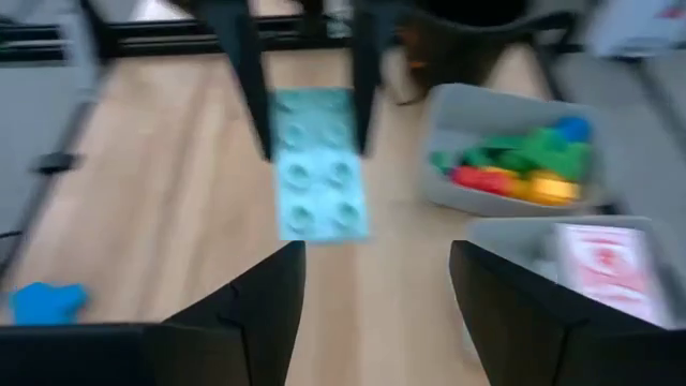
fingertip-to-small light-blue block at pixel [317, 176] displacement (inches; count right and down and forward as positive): [-1, -1, 1]
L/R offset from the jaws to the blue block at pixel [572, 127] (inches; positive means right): 10
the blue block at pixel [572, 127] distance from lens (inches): 16
